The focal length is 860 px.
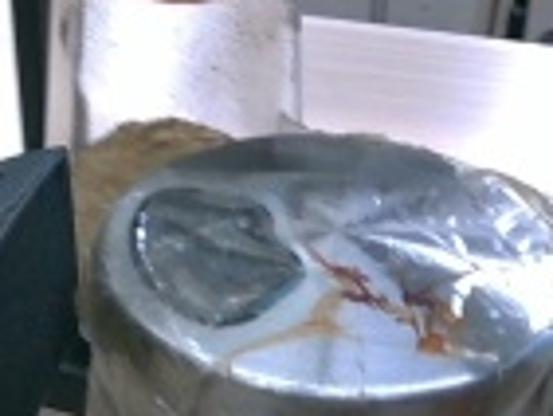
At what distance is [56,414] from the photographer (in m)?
0.27

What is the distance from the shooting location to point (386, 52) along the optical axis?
21.97 inches

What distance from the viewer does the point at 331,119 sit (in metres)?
0.46

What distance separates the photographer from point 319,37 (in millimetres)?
577

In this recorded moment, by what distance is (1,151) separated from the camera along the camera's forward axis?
434 mm

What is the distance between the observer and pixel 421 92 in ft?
1.66
